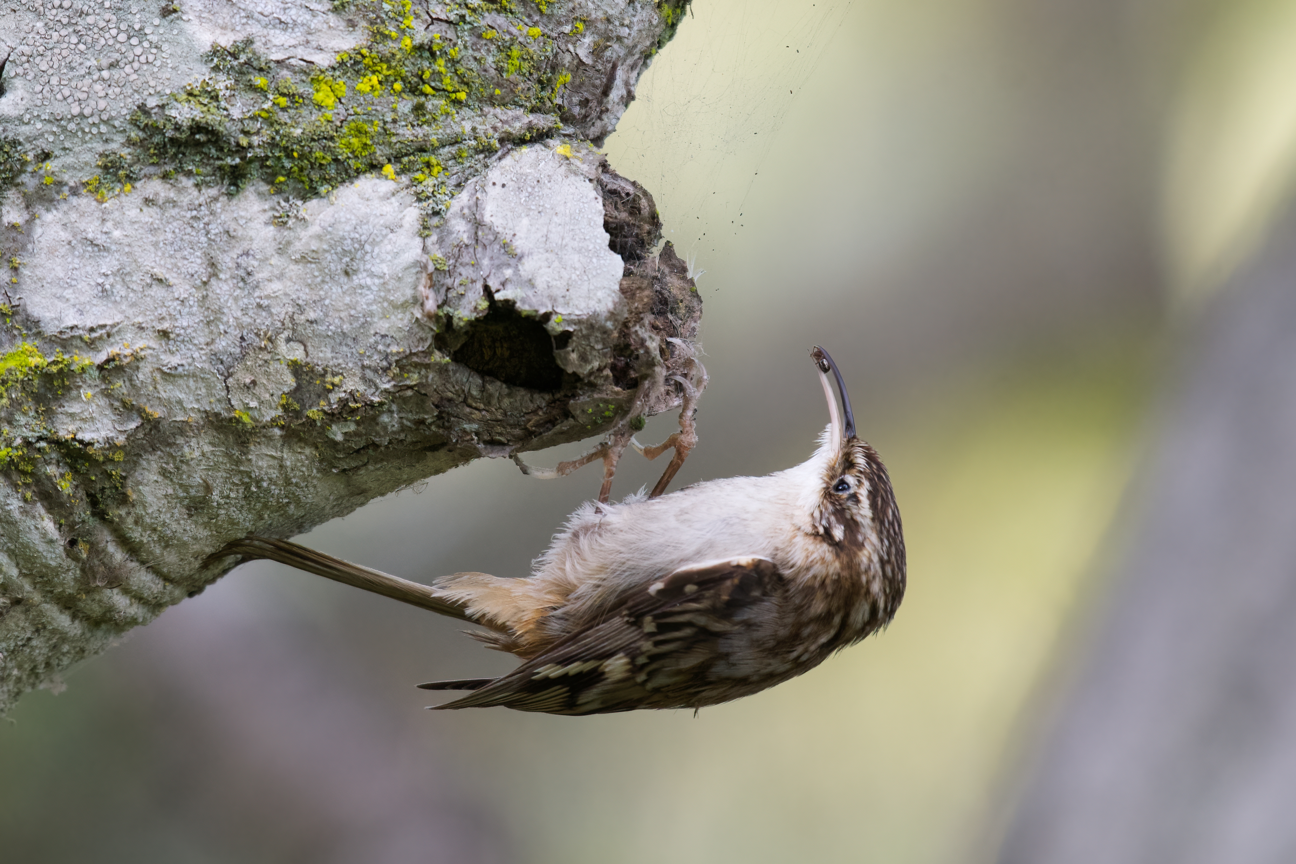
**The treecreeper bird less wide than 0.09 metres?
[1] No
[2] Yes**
[2] Yes

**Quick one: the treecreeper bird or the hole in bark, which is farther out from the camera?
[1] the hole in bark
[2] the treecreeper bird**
[2] the treecreeper bird

